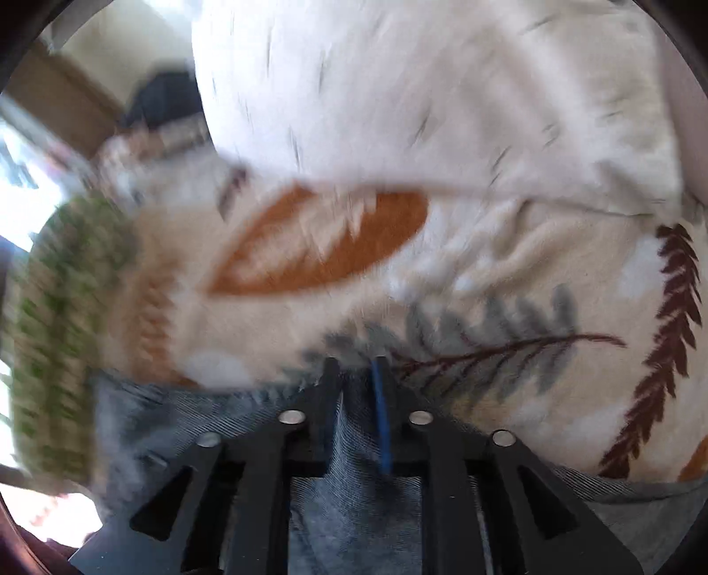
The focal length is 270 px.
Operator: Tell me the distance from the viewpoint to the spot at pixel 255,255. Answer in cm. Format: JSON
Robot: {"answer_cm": 18.5}
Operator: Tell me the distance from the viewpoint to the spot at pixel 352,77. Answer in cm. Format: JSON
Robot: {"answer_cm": 9.9}
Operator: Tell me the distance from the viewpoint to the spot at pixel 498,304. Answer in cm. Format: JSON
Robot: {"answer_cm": 11.9}
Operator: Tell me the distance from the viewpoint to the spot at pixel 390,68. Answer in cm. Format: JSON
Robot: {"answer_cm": 9.0}
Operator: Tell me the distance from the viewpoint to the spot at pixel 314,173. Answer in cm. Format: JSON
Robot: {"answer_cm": 16.0}
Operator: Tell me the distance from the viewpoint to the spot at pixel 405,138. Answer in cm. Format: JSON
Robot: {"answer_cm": 12.1}
